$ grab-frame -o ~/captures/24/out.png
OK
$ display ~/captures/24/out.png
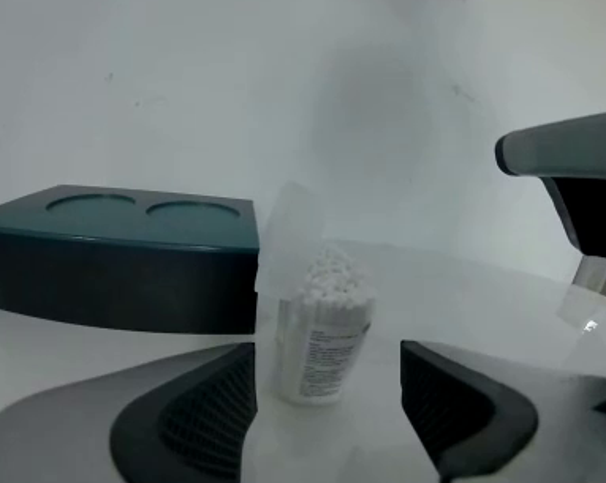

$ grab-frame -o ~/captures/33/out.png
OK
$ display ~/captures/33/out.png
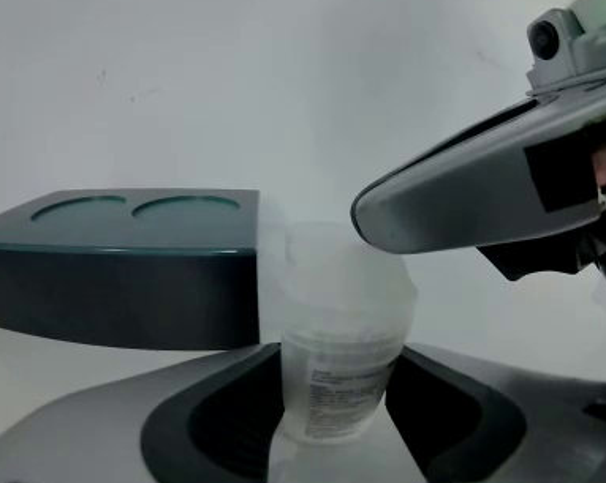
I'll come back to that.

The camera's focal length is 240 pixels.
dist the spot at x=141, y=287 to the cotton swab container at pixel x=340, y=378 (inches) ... 4.3
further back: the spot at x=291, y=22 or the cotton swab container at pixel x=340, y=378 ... spot at x=291, y=22
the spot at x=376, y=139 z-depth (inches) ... 12.1
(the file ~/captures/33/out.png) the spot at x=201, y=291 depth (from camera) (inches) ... 4.9
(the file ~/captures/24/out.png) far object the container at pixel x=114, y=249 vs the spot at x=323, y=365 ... container at pixel x=114, y=249
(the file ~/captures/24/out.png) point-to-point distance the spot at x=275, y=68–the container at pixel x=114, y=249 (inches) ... 12.2
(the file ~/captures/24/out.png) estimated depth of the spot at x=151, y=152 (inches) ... 12.3
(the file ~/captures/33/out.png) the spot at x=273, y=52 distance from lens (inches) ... 10.1
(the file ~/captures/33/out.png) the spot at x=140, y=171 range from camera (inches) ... 11.9
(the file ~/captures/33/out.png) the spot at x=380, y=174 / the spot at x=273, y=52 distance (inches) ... 8.8
